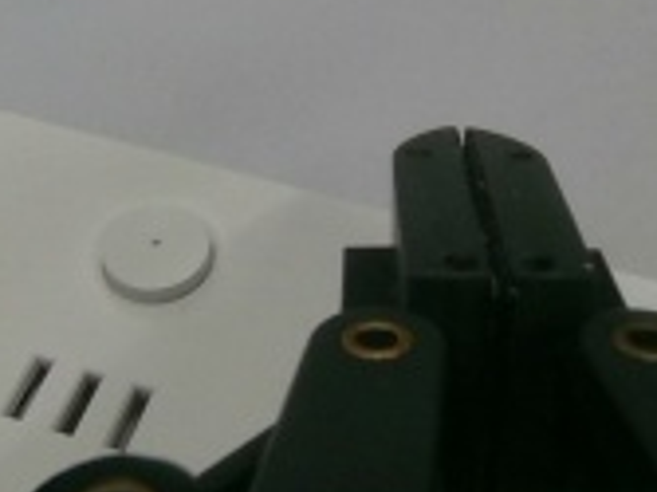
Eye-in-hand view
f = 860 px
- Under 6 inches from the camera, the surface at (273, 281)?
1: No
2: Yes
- 2
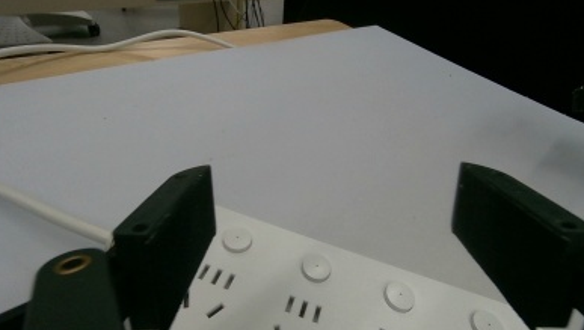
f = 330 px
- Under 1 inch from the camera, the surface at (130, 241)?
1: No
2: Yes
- 1
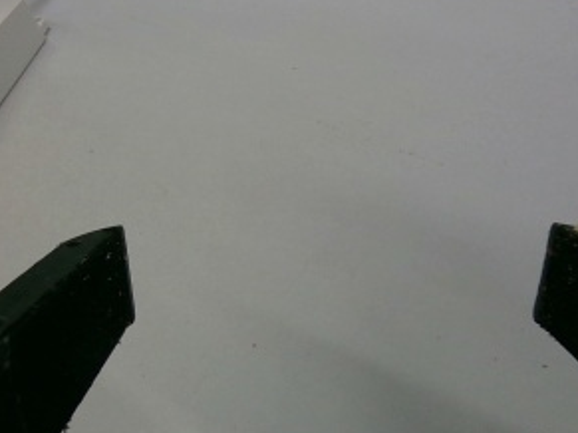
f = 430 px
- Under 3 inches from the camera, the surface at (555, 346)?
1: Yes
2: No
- 2
